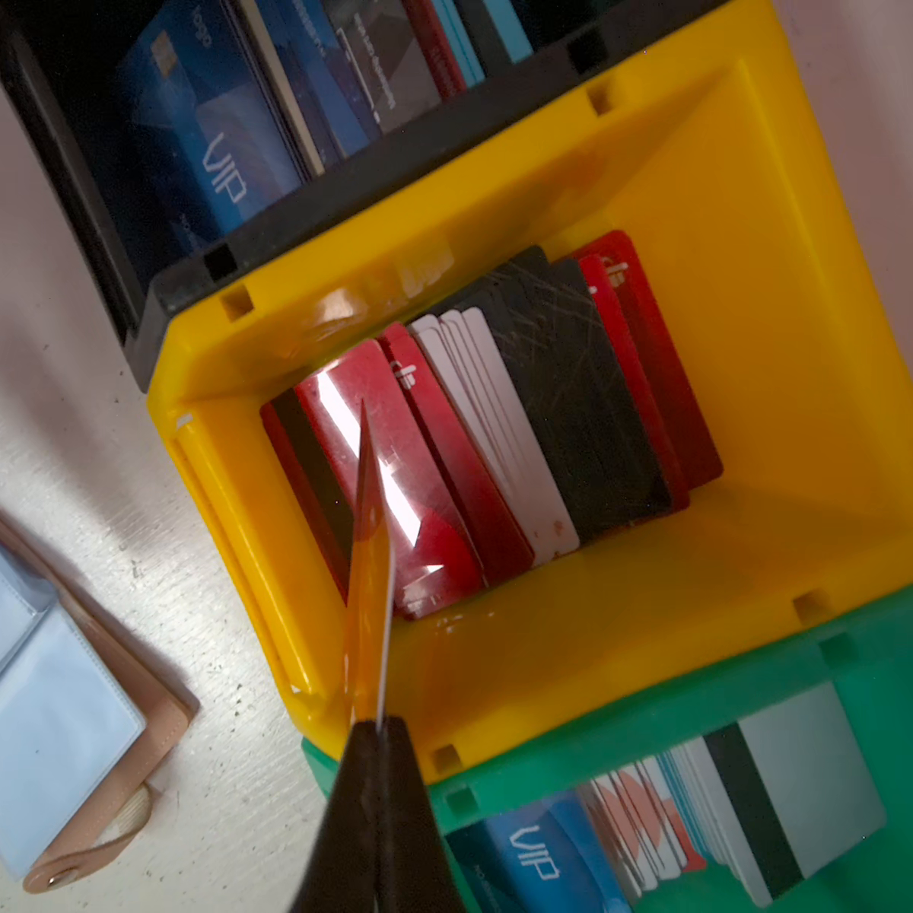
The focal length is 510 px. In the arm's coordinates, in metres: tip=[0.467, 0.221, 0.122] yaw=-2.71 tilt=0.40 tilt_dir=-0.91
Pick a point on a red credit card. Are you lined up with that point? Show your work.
Red credit card: pixel (507, 556)
Going straight down, the gripper lands at: (400, 585)
Error right in the picture ~ 0.037 m
Error up in the picture ~ 0.011 m
Picture right, in the arm's axes = (cos(yaw), sin(yaw)) = (cos(-2.71), sin(-2.71)) = (-0.908, -0.418)
Picture up, in the arm's axes = (-sin(yaw), cos(yaw)) = (0.418, -0.908)
Move = error right * picture right + error up * picture up = 0.037 * (-0.908, -0.418) + 0.011 * (0.418, -0.908) = (-0.029, -0.025) m
Goal = tip + move = (0.467, 0.221) + (-0.029, -0.025) = (0.438, 0.196) m
Distance to move = sqrt((-0.029)**2 + (-0.025)**2) = 0.038 m
Lined up (within 0.02 m)? 0.038 >= 0.02, so no
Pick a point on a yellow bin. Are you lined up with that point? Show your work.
Yellow bin: pixel (679, 154)
Going straight down, the gripper lands at: (400, 585)
Error right in the picture ~ 0.073 m
Error up in the picture ~ 0.118 m
Picture right, in the arm's axes = (cos(yaw), sin(yaw)) = (cos(-2.71), sin(-2.71)) = (-0.908, -0.418)
Picture up, in the arm's axes = (-sin(yaw), cos(yaw)) = (0.418, -0.908)
Move = error right * picture right + error up * picture up = 0.073 * (-0.908, -0.418) + 0.118 * (0.418, -0.908) = (-0.017, -0.138) m
Goal = tip + move = (0.467, 0.221) + (-0.017, -0.138) = (0.450, 0.083) m
Distance to move = sqrt((-0.017)**2 + (-0.138)**2) = 0.139 m
Lined up (within 0.02 m)? 0.139 >= 0.02, so no
